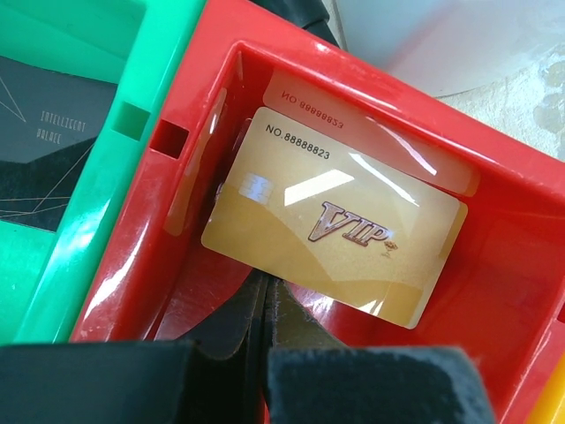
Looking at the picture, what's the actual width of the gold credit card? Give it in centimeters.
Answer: 5.1cm
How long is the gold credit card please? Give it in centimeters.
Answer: 8.6cm
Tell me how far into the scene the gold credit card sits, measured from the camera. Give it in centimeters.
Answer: 12.1cm
